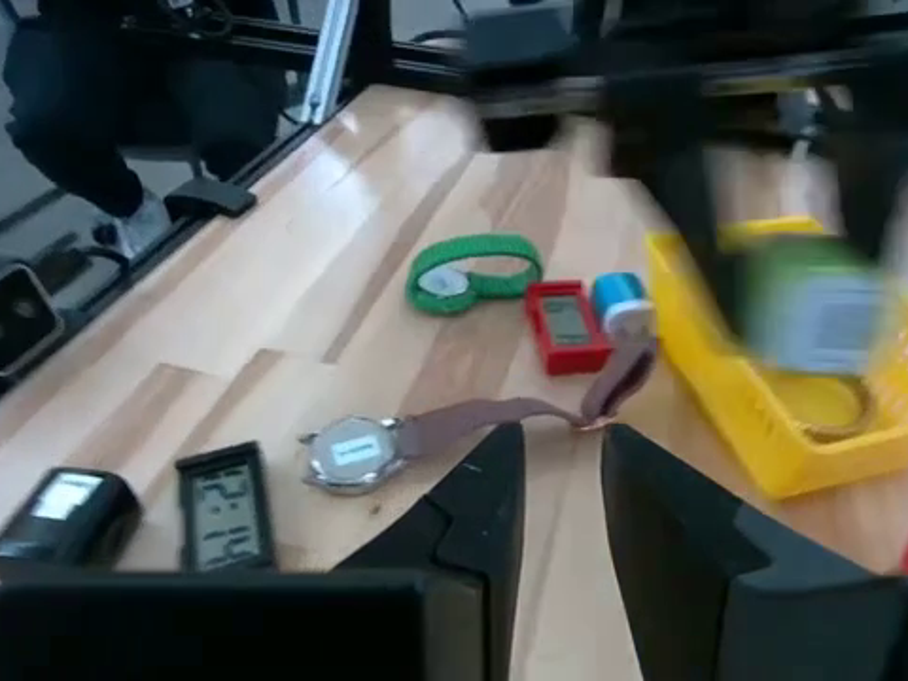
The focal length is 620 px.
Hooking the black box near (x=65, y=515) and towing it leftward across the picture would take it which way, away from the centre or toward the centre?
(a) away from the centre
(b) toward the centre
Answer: (a) away from the centre
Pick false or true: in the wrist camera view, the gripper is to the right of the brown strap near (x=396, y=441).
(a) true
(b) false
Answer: (a) true
